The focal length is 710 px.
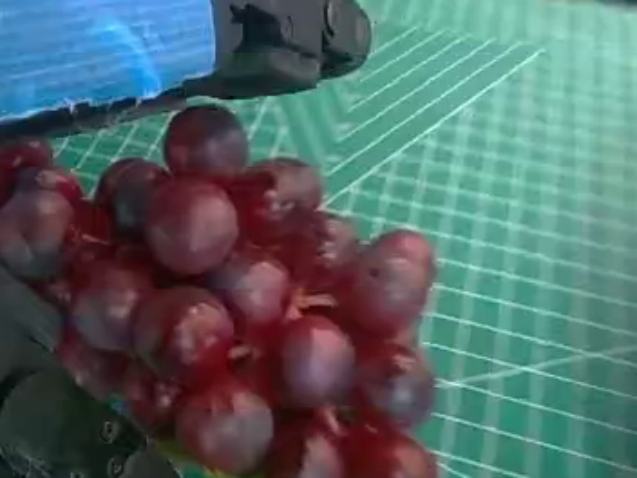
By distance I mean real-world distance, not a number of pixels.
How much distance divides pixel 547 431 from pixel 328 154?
10.6cm

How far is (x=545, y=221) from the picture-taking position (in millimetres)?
225

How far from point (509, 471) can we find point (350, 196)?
0.091 m

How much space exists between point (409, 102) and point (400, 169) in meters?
0.036

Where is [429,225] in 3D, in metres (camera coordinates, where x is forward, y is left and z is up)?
(0.218, -0.032, 0.004)

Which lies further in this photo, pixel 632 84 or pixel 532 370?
pixel 632 84

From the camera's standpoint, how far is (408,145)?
0.241 metres

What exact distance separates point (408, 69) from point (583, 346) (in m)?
0.125

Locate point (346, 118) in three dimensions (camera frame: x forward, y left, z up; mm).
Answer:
(248, -9, 42)

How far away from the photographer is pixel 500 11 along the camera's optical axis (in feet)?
1.014

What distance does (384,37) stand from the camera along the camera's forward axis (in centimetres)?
28.6

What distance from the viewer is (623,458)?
0.175 metres

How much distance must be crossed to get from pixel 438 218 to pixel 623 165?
0.072m

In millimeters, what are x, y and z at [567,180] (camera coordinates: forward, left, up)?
(239, -79, 19)

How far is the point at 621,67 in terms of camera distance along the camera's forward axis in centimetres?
28.7

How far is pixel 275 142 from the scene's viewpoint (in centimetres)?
23.6

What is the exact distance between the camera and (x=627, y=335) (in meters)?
0.200

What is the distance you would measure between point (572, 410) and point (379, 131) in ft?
0.356

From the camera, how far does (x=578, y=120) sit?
10.31 inches
